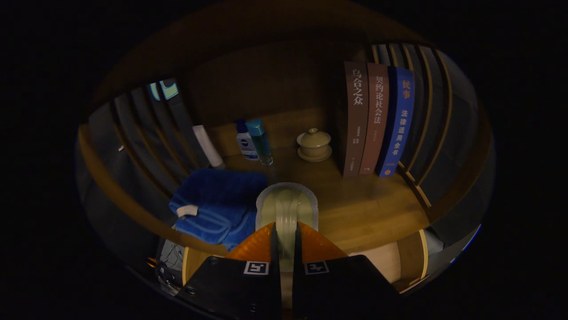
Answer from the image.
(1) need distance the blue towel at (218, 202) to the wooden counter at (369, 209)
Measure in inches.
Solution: approximately 10.7 inches
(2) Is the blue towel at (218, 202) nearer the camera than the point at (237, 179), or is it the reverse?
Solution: the blue towel at (218, 202)
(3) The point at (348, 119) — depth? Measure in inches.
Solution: approximately 8.1 inches
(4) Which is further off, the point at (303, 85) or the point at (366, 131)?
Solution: the point at (303, 85)
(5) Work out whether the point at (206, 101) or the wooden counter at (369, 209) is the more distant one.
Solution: the point at (206, 101)
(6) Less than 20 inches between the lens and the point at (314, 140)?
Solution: yes
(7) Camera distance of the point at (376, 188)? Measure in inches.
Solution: approximately 10.1 inches
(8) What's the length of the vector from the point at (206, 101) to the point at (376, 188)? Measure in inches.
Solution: approximately 19.3 inches
